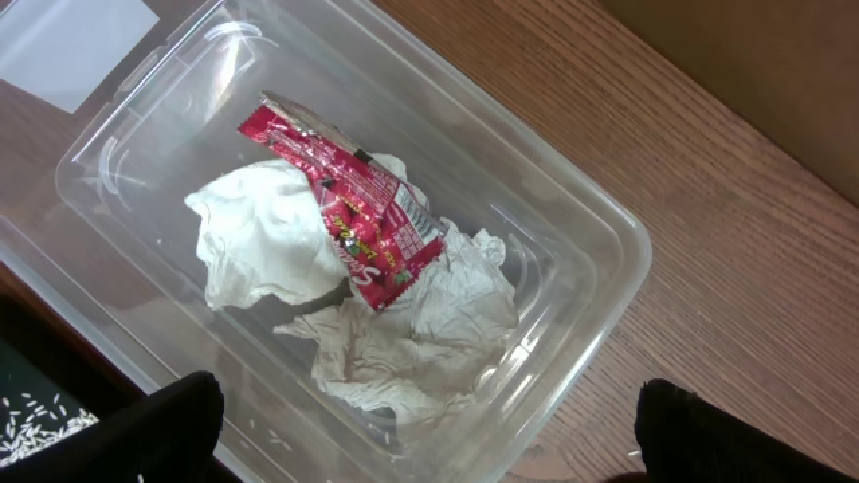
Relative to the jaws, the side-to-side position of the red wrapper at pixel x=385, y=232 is 25 mm left.
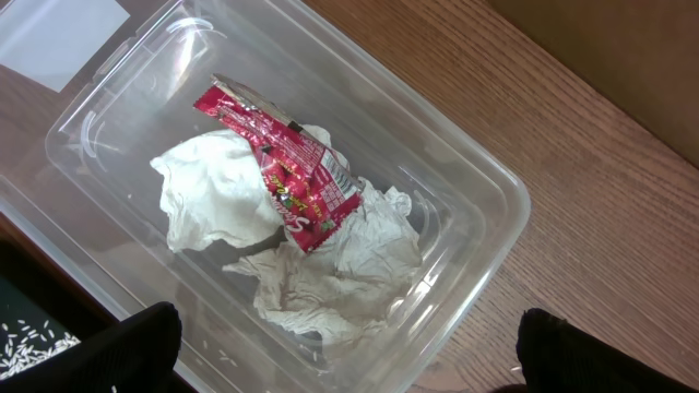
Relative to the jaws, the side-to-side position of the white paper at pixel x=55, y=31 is 202 mm left.
